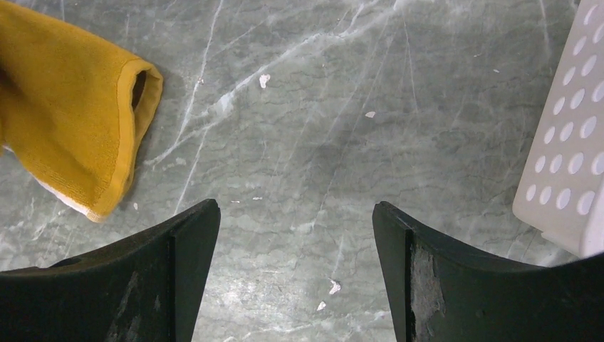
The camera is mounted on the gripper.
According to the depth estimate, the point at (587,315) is 0.038 metres from the camera.
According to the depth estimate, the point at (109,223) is 0.247 metres from the camera.
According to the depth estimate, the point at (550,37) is 0.171 metres from the camera.
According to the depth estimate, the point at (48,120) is 0.242 metres from the camera.
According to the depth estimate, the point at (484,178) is 0.180 metres from the camera.
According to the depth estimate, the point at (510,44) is 0.176 metres from the camera.
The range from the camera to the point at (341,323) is 0.203 metres.
